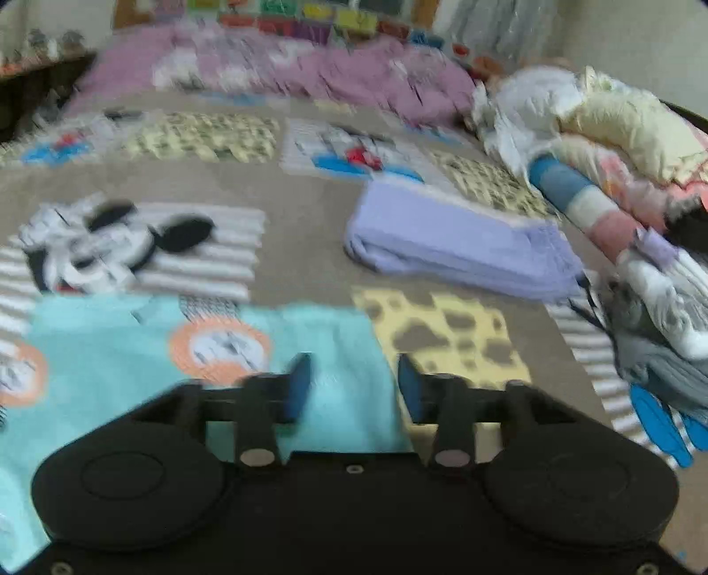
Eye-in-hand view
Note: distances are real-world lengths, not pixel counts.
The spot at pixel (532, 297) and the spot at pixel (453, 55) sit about 145 cm from each other.
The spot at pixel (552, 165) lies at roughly 66 cm from the camera.
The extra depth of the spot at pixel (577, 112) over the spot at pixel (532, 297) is 26 cm.
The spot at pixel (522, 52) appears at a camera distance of 119 cm.
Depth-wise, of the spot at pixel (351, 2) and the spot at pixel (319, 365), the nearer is the spot at pixel (319, 365).
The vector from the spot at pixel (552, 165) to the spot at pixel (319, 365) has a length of 77 cm.
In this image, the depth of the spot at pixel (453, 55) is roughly 123 cm.
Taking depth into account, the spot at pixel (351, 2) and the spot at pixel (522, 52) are 87 cm apart.
